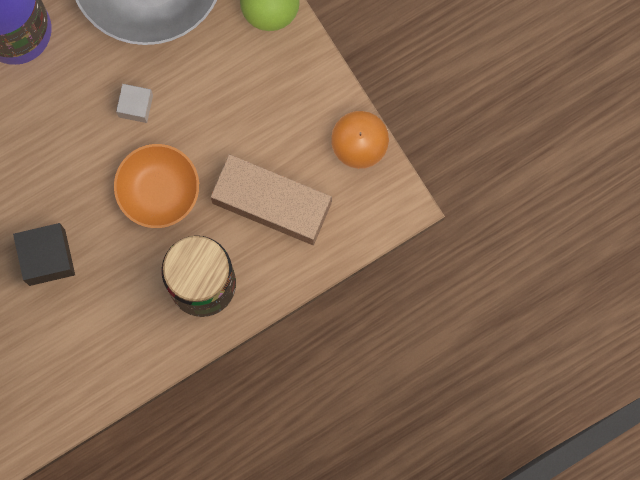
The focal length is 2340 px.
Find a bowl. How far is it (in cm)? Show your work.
Position in the image: (156, 186)
Edge pixels: (114, 186), (198, 186)
Apparent size = 198 - 114 = 84 px
Actual size ~ 9.9 cm
Depth = focal length * actual size / apparent size = 2340 * 9.9 / 84 = 275.8 cm
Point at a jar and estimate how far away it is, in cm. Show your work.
Position in the image: (199, 276)
Edge pixels: (168, 291), (230, 260)
Apparent size = sqrt((230 - 168)**2 + (291 - 260)**2) = 69 px
Actual size ~ 7.9 cm
Depth = focal length * actual size / apparent size = 2340 * 7.9 / 69 = 267.9 cm
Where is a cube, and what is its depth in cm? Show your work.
Position in the image: (44, 254)
Edge pixels: (38, 228), (50, 280)
Apparent size = sqrt((50 - 38)**2 + (280 - 228)**2) = 53 px
Actual size ~ 6.3 cm
Depth = focal length * actual size / apparent size = 2340 * 6.3 / 53 = 278.2 cm
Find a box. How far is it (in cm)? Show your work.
Position in the image: (271, 199)
Edge pixels: (219, 178), (323, 221)
Apparent size = sqrt((323 - 219)**2 + (221 - 178)**2) = 113 px
Actual size ~ 13.2 cm
Depth = focal length * actual size / apparent size = 2340 * 13.2 / 113 = 273.3 cm
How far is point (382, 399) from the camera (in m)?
3.360
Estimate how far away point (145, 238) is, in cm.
277.4
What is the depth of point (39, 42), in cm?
276.5
